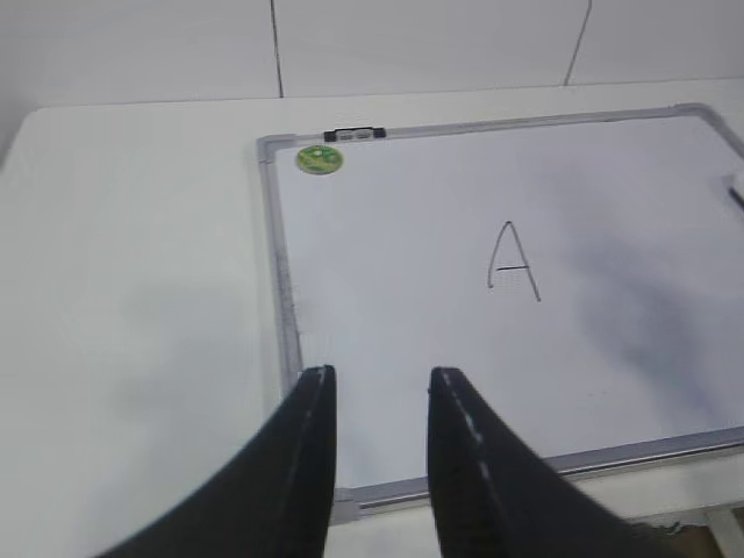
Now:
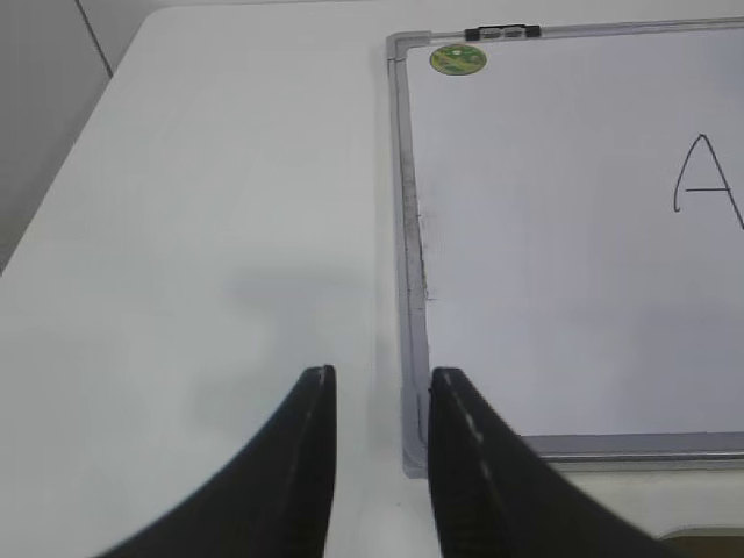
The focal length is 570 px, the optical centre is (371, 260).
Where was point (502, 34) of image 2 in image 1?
[354, 135]
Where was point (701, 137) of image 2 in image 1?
[508, 224]
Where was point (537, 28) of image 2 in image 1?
[383, 130]
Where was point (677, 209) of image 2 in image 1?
[490, 286]
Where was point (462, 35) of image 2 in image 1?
[321, 137]
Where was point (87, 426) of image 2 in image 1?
[11, 529]
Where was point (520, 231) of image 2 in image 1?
[375, 313]
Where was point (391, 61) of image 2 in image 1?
[262, 163]
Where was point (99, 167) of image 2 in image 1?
out of view
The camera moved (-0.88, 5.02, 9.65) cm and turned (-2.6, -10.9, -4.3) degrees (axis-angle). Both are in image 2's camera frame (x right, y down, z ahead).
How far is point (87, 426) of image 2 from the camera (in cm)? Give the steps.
In image 1: (11, 529)
Lens distortion: small
With the camera's turn undone = (11, 529) rotated by (2.6, 10.9, 4.3) degrees = (137, 454)
Parallax in x = 137 − 87 = 50 px
Pixels from centre = 137 − 371 = -234 px
Depth = (focal length × move right − pixels from centre × move ahead) / parallax = (570 × (-0.88) − (-234) × 9.65) / 50 = (-501.6 − (-2258.1)) / 50 = 1756.5 / 50 = 35.1 cm
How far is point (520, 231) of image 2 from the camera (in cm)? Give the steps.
In image 1: (375, 313)
Lens distortion: small
With the camera's turn undone = (375, 313) rotated by (2.6, 10.9, 4.3) degrees = (482, 292)
Parallax in y = 292 − 231 = 61 px
Pixels from centre = 292 − 260 = 32 px
Depth = (focal length × move down − pixels from centre × move ahead) / parallax = (570 × 5.02 − 32 × 9.65) / 61 = (2861.4 − 308.8) / 61 = 2552.6 / 61 = 41.8 cm
